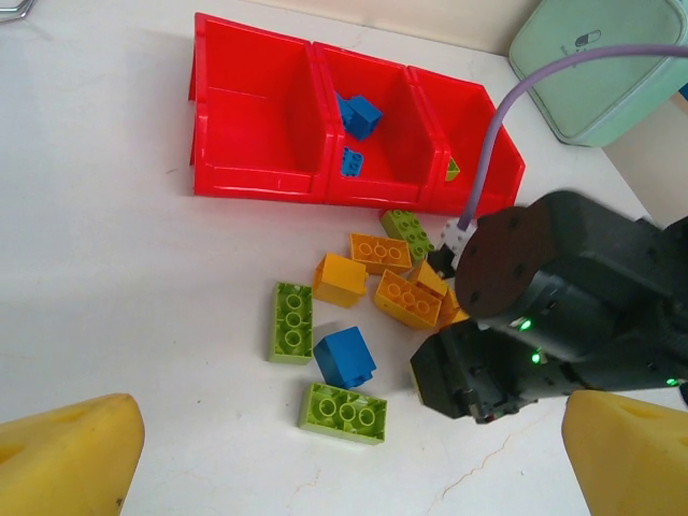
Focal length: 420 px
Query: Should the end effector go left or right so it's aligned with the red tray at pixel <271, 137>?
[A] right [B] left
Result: [B] left
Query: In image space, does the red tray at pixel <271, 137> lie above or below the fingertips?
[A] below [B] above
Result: [B] above
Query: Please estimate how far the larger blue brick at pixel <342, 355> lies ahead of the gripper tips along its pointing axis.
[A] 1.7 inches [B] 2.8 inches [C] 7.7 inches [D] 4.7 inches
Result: [C] 7.7 inches
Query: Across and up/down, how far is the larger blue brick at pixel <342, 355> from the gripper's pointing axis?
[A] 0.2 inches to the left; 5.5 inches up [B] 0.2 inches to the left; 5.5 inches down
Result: [B] 0.2 inches to the left; 5.5 inches down
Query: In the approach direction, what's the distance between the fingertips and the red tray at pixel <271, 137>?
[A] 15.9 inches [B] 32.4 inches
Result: [A] 15.9 inches
